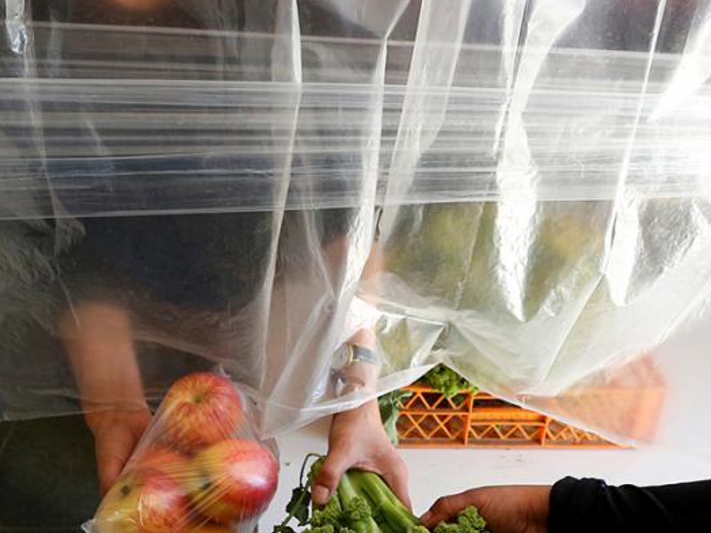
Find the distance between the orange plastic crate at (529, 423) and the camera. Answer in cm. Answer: Approx. 130.6 centimeters
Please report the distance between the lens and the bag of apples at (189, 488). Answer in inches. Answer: Approx. 37.0 inches
